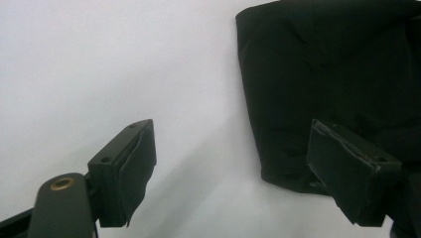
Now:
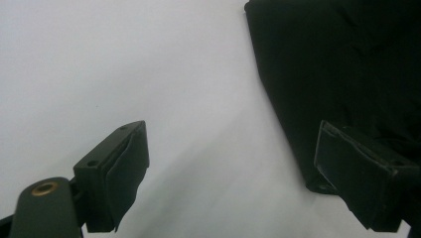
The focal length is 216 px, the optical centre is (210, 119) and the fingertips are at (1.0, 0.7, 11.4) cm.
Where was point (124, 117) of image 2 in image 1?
[128, 119]
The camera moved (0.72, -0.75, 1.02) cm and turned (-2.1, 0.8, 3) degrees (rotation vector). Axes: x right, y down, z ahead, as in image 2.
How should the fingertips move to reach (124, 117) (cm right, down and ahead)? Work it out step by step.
Match in image 1: (128, 119)
Lens distortion: small
Corrected for the turn = (128, 119) rotated by (2.1, -0.8, -3) degrees = (124, 115)
Shift in y = 115 - 117 = -2 px, too small to triangulate
Depth ≈ 14.8 cm
Right of the camera = (x - centre x) * depth / focal length = (124 - 210) * 14.8 / 216 = -5.9 cm
Down from the camera = (y - centre y) * depth / focal length = (117 - 119) * 14.8 / 216 = -0.1 cm
From the fingertips = (right, down, depth) - fingertips = (-5.9, -0.1, 14.8) - (1.0, 0.7, 11.4) = (-6.9, -0.8, 3.4) cm
Would closing now pinch that exact spot? no
